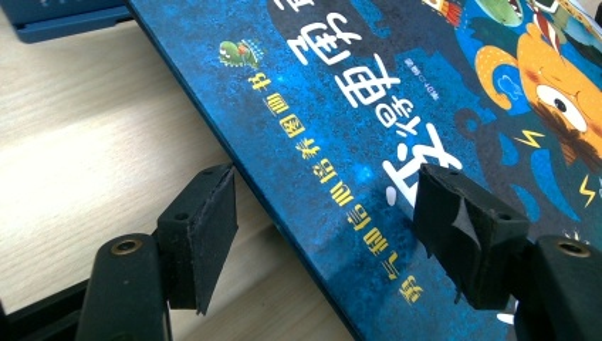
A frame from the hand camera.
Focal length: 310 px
Give me the depth of the spot at (523, 13).
A. 7.9 inches B. 13.2 inches
A. 7.9 inches

Give me the depth of the spot at (570, 17).
A. 15.0 inches B. 26.0 inches C. 8.7 inches
C. 8.7 inches

Give me the depth of the spot at (324, 185).
A. 3.6 inches B. 5.6 inches
A. 3.6 inches

Give me the depth of the spot at (501, 26).
A. 7.3 inches B. 13.0 inches C. 4.1 inches D. 2.3 inches
A. 7.3 inches

Give me the depth of the spot at (195, 22).
A. 7.9 inches B. 3.8 inches
B. 3.8 inches

Give me the depth of the spot at (402, 81).
A. 4.8 inches B. 6.9 inches
A. 4.8 inches

Could you tell me how far apart the spot at (402, 81) and the spot at (324, 185) really are?
A. 0.8 inches B. 2.4 inches C. 1.4 inches
B. 2.4 inches

What's the length of the vector from the spot at (195, 22) to the spot at (501, 26)?
A. 2.5 inches B. 3.6 inches C. 5.1 inches D. 7.2 inches
D. 7.2 inches

